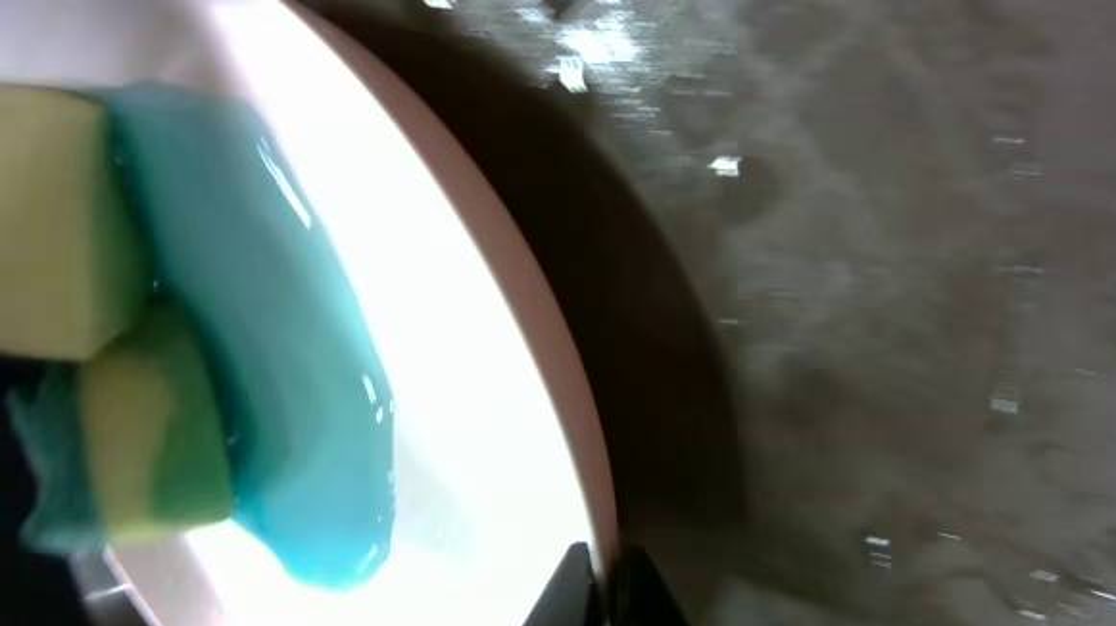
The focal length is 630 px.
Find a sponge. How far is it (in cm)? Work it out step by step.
Pixel: (118, 425)
Edges: (99, 355), (133, 540)
Size in the image = √((133 − 99)² + (540 − 355)²) = 188 px
Actual size ≈ 4.4 cm
Distance = focal length × actual size ÷ size in the image = 630 × 4.4 ÷ 188 = 14.7 cm
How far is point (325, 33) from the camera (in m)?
0.096
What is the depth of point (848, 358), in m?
0.077
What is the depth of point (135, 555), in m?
0.181
